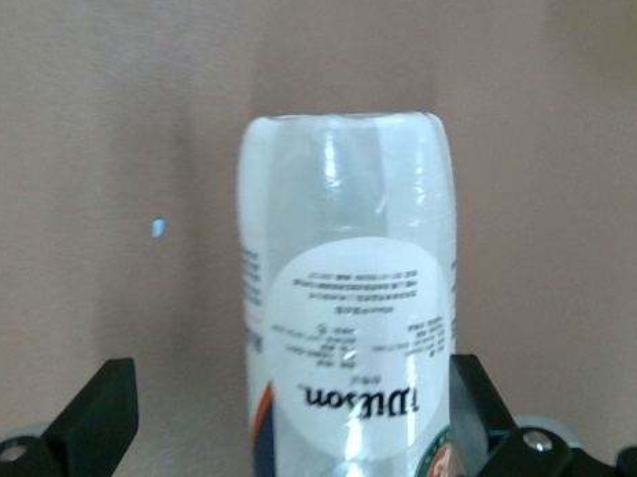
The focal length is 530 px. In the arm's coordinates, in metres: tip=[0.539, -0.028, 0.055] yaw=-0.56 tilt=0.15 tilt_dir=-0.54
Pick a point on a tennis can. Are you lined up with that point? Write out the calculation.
Tennis can: pixel (350, 335)
Spot straight below the gripper: (292, 358)
Gap right in the picture ≈ 0.018 m
Gap up in the picture ≈ 0.009 m
Picture right, in the arm's axes = (cos(yaw), sin(yaw)) = (cos(-0.56), sin(-0.56)) = (0.847, -0.531)
Picture up, in the arm's axes = (-sin(yaw), cos(yaw)) = (0.531, 0.847)
Move = gap right × picture right + gap up × picture up = 0.018 × (0.847, -0.531) + 0.009 × (0.531, 0.847) = (0.020, -0.002) m
Goal = tip + move = (0.539, -0.028) + (0.020, -0.002) = (0.559, -0.030) m
Length of the move = √(0.020² + (-0.002)²) = 0.02010 m
Lined up (within 0.02 m)? 0.02010 ≥ 0.02, so no
